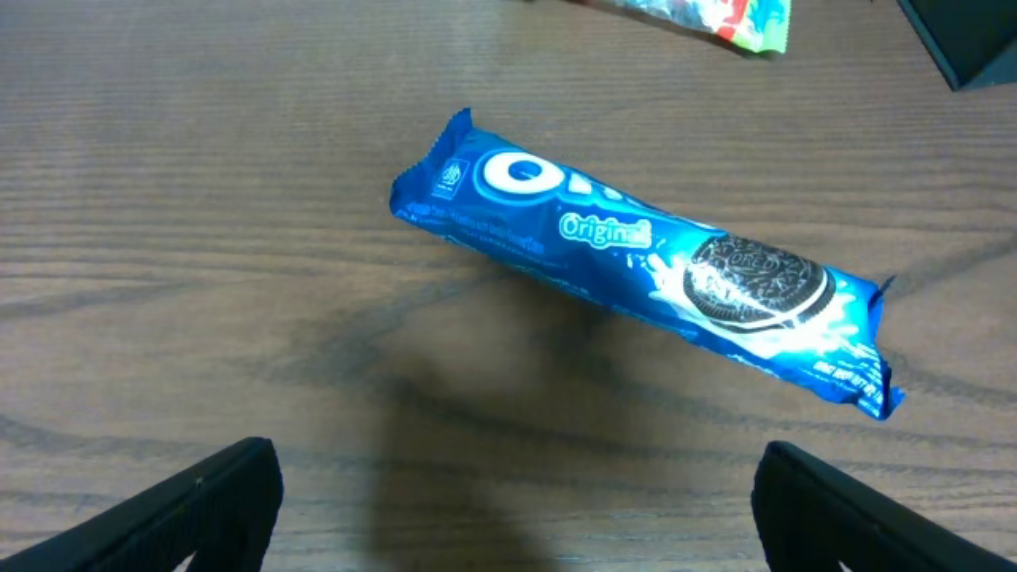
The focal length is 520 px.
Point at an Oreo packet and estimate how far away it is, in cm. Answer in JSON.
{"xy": [771, 309], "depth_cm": 16.6}
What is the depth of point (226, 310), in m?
0.212
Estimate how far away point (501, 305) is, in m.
0.211
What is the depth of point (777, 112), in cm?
24.5
